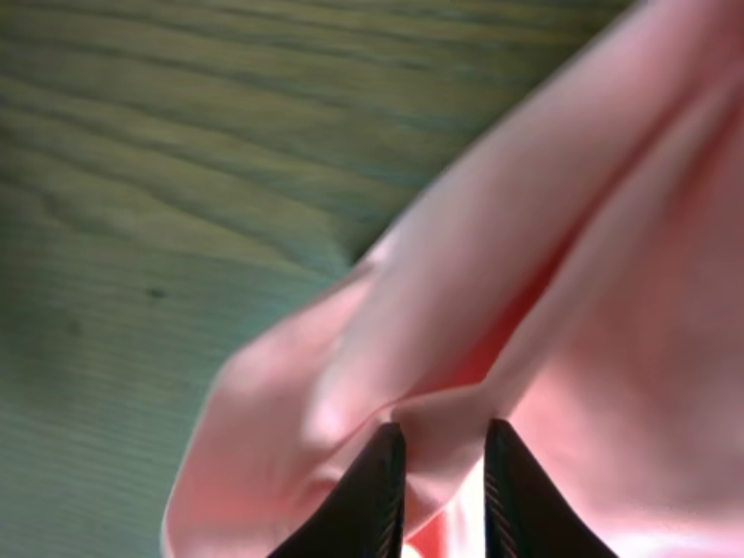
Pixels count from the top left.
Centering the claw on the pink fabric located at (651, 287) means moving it 0.061 m to the right and 0.006 m up.
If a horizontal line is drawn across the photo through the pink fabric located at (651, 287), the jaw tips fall below it.
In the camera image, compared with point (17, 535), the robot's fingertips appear higher.
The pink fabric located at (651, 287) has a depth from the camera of 0.149 m.
